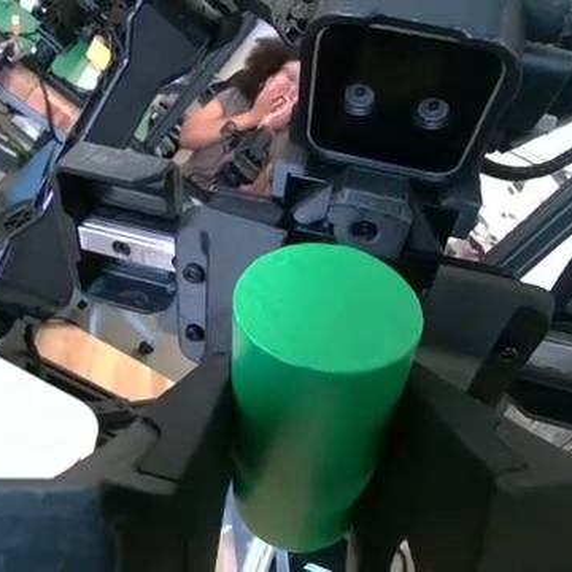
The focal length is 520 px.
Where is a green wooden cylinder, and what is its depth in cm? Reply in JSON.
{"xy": [323, 382], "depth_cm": 7.6}
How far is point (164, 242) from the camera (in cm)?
15.2
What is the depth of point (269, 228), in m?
0.142
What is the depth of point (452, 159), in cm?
13.4
